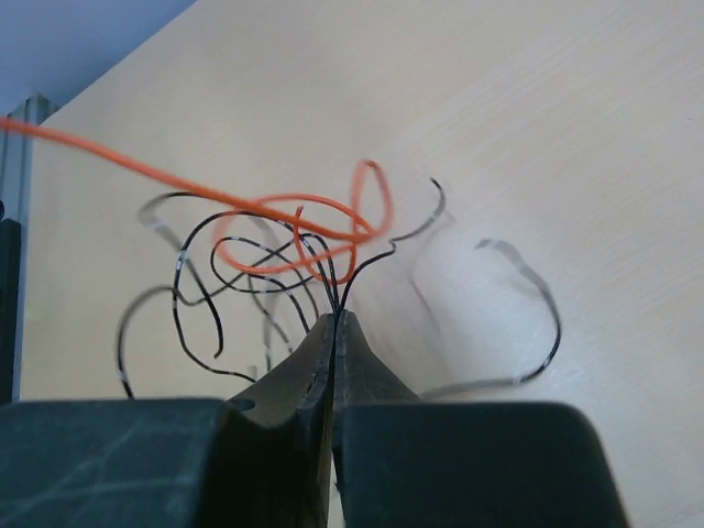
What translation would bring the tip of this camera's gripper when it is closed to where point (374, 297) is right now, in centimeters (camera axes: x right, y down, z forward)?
(1.5, -0.5, 5.9)

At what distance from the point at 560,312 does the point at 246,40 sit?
32.6 cm

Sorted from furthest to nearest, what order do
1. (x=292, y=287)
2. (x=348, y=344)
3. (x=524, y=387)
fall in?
(x=292, y=287)
(x=524, y=387)
(x=348, y=344)

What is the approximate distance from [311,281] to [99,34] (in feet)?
1.378

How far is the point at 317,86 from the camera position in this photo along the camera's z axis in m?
0.293

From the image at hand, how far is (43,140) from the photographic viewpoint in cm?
43.3

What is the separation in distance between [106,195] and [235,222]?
151 mm

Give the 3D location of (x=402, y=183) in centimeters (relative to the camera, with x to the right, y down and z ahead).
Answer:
(2.5, -4.4, 23.0)

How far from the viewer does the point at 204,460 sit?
0.102 ft

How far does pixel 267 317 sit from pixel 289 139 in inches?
4.78

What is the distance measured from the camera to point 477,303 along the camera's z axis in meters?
0.186

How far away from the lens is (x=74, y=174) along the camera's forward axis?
0.383 metres

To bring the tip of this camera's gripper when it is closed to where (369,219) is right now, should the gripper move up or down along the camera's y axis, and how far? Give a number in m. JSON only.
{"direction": "up", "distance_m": 0.044}

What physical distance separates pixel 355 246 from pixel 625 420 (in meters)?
0.135

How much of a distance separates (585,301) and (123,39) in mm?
520

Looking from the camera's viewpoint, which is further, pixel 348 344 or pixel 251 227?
pixel 251 227

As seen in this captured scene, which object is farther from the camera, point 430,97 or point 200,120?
point 200,120

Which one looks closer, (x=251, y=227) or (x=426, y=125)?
(x=426, y=125)

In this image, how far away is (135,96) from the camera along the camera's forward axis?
1.304ft

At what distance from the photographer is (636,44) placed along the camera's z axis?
0.206 meters

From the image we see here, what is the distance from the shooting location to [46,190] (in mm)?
391

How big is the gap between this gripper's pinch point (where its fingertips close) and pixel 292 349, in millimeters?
74

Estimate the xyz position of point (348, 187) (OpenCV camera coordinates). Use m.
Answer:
(-0.003, -0.045, 0.244)

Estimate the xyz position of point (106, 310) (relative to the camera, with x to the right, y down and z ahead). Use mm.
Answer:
(-166, 29, 289)

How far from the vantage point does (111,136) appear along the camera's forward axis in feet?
1.257

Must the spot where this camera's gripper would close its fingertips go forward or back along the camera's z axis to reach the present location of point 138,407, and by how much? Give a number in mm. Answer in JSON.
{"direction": "back", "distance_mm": 115}

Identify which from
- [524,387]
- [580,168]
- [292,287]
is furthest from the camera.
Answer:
[292,287]
